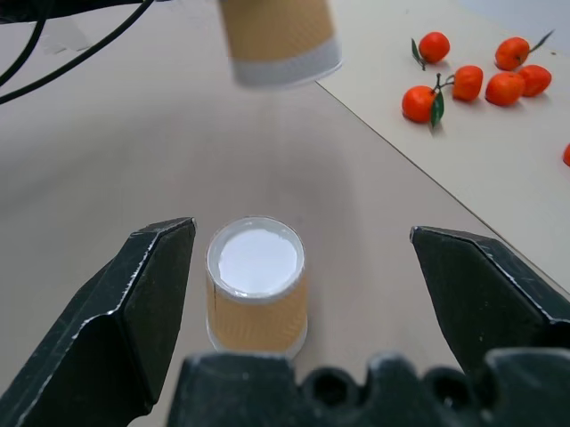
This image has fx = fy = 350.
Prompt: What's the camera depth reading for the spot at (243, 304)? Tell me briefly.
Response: The spot at (243, 304) has a depth from the camera of 17.3 centimetres.

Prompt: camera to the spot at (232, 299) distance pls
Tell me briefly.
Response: Along the camera's viewing axis, the spot at (232, 299) is 17.2 centimetres out.

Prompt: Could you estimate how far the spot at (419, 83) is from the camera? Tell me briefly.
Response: The distance from the camera to the spot at (419, 83) is 46.5 centimetres.

